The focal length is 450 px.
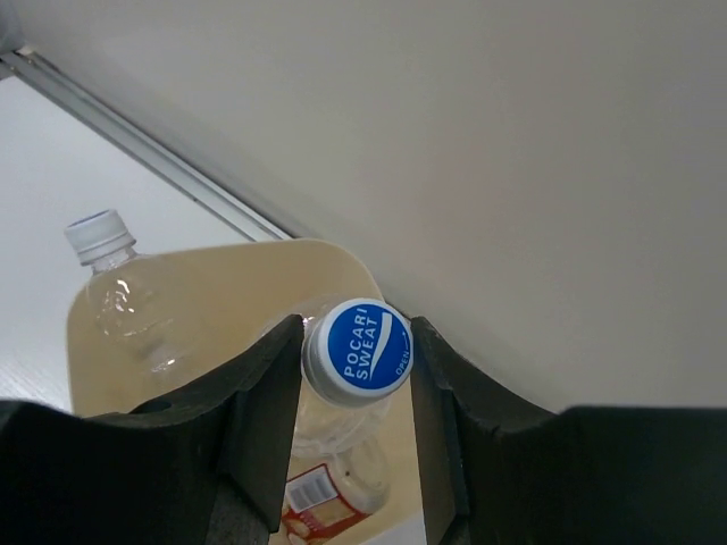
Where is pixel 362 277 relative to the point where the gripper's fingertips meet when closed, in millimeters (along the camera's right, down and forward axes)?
(-2, -13, 198)

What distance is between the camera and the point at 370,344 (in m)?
0.128

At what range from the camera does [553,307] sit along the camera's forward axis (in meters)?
0.485

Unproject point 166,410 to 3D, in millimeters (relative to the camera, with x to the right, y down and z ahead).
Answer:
(-34, 23, 72)

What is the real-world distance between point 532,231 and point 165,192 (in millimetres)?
504

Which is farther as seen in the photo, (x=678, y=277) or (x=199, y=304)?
(x=678, y=277)

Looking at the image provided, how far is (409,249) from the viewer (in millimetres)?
550

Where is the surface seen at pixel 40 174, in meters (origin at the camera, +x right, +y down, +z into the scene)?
(-0.453, -0.129, 0.598)

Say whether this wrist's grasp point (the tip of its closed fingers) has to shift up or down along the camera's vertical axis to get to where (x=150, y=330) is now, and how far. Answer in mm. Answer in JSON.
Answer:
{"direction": "down", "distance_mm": 24}

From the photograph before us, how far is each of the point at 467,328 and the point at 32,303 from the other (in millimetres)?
526

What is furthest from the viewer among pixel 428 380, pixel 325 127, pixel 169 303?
pixel 325 127

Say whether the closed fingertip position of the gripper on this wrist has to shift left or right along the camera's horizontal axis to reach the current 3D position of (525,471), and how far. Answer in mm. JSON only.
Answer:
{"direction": "right", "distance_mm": 20}

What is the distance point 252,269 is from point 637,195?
1.027ft

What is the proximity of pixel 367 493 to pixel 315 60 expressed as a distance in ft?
1.274

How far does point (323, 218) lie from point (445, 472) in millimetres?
549

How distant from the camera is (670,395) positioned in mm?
475

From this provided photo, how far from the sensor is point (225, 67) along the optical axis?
51.5 cm

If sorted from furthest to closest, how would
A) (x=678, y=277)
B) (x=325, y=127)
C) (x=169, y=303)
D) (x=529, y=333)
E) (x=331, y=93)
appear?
(x=529, y=333) > (x=325, y=127) > (x=331, y=93) > (x=678, y=277) > (x=169, y=303)

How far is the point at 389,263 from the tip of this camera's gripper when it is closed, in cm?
44.3

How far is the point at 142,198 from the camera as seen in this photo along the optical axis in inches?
24.56

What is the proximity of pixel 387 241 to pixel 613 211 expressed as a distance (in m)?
0.263

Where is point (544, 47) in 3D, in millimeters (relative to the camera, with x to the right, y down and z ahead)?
(125, -163, 324)

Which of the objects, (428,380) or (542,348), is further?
(542,348)

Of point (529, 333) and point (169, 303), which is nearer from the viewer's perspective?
point (169, 303)

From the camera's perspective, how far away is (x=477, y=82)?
14.49 inches

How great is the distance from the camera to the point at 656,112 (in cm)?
31.3

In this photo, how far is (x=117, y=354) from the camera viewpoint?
0.928 feet
